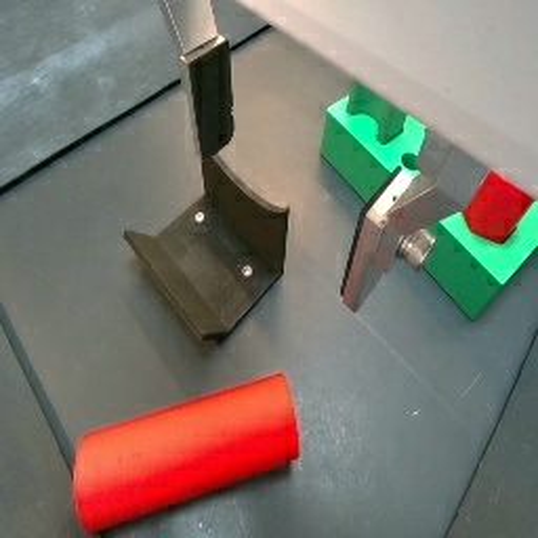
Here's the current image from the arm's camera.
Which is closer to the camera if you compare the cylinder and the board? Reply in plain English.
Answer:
Between the cylinder and the board, the one that comes first in depth is the cylinder.
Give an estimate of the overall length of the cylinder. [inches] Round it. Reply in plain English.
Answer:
In real life, the cylinder is about 6 inches long.
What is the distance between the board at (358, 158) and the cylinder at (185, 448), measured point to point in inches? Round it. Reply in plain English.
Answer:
Taking depth into account, the board and the cylinder are 11 inches apart.
